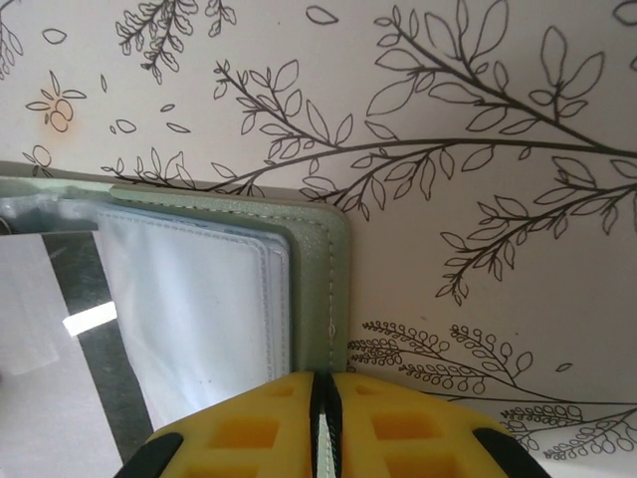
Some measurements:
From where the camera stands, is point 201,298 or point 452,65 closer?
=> Point 452,65.
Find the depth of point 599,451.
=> 7.8 centimetres.
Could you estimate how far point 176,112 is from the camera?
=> 8.1 centimetres.
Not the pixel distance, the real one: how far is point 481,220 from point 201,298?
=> 6.1 centimetres.
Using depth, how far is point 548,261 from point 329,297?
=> 4.2 centimetres.
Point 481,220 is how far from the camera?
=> 6.9 centimetres.
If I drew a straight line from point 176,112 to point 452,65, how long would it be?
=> 5.5 centimetres.
